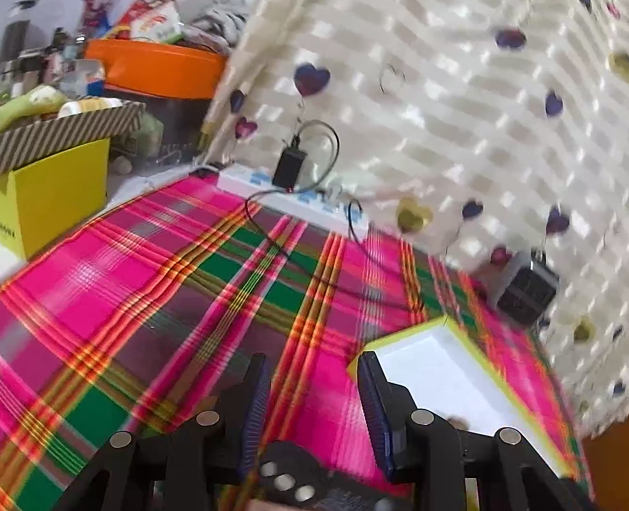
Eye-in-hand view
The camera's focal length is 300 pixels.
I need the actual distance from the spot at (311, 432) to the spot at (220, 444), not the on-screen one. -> 15cm
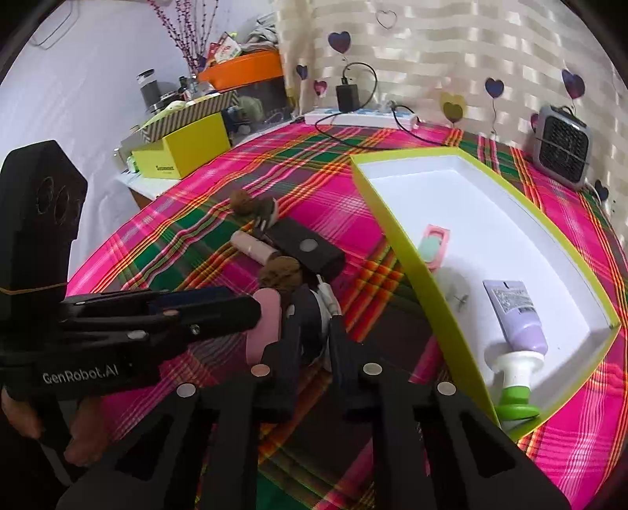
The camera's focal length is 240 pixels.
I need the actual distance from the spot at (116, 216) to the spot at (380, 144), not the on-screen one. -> 115cm
